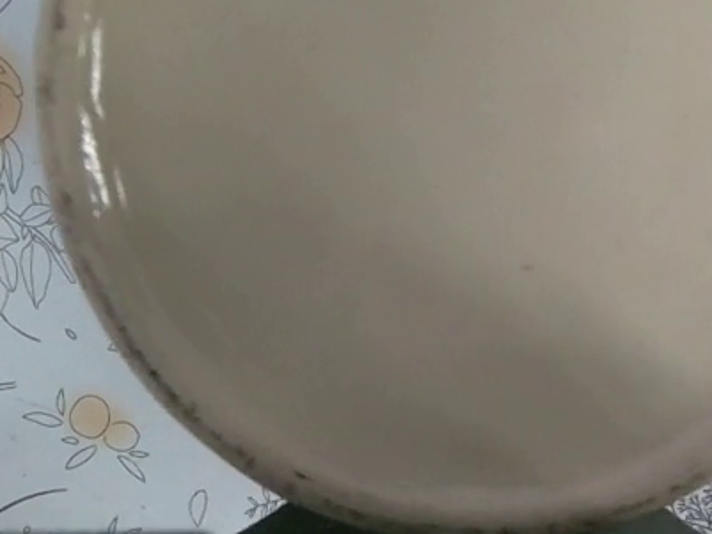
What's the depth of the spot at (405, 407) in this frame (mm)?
About 74 mm.
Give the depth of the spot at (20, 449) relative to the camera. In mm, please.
Around 230 mm.
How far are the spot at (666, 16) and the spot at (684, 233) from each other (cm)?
~2 cm
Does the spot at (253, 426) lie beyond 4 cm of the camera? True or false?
True
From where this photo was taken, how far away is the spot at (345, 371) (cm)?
Maybe 7 cm.
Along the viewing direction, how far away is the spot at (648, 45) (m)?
Its depth is about 0.07 m.
